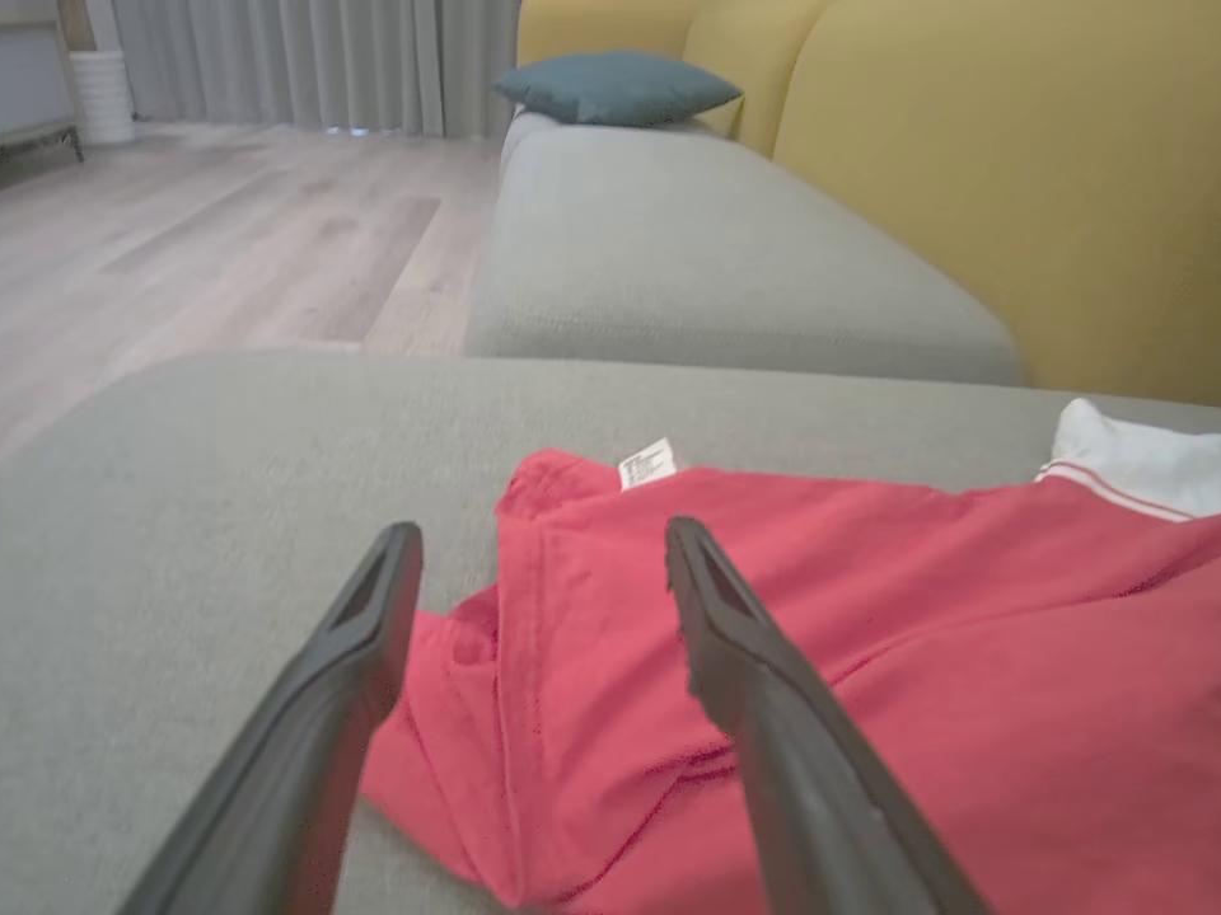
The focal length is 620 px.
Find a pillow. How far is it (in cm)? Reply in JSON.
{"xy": [614, 85], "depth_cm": 145.2}
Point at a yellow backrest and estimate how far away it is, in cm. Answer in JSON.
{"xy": [1063, 191], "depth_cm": 61.3}
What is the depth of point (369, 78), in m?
3.192
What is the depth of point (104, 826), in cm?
16.8
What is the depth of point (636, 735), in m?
0.177
